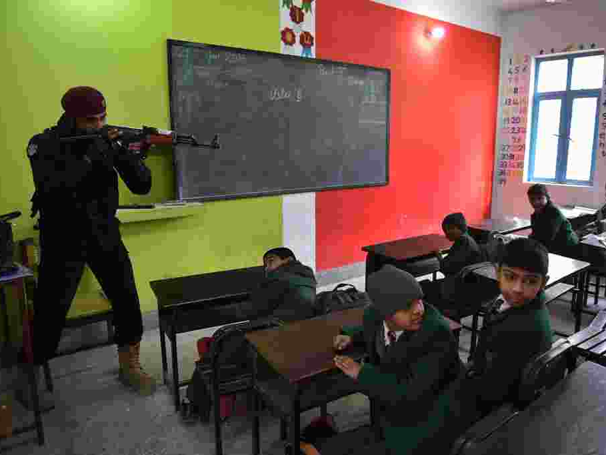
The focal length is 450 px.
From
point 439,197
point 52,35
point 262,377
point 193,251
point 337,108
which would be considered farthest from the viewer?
point 439,197

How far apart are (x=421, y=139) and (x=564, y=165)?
2241 mm

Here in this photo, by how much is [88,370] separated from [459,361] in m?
2.50

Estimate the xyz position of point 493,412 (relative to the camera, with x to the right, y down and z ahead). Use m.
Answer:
(0.53, 0.52, 1.27)

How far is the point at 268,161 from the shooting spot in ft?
13.5

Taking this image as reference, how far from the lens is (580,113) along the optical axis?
234 inches

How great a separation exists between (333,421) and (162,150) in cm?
235

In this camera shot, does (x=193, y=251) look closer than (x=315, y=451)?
No

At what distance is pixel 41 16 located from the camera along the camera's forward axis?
2921 mm

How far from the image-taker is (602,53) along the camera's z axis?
5616 millimetres

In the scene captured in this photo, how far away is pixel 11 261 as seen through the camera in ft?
6.91

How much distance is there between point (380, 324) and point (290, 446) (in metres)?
0.57

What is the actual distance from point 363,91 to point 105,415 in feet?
12.4

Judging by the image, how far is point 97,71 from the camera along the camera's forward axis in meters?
3.16

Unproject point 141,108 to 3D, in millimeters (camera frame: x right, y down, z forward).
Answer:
(-1194, -878, 3363)

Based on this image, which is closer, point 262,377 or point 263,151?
point 262,377

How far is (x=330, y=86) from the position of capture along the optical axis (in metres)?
4.46

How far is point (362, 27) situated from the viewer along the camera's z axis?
468 centimetres

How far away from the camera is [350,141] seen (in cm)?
473

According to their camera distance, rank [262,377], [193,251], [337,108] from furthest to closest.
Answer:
[337,108] > [193,251] > [262,377]

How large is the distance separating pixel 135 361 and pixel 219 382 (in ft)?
3.29

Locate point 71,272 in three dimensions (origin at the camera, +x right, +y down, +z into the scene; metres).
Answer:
(-1.23, 0.24, 2.43)
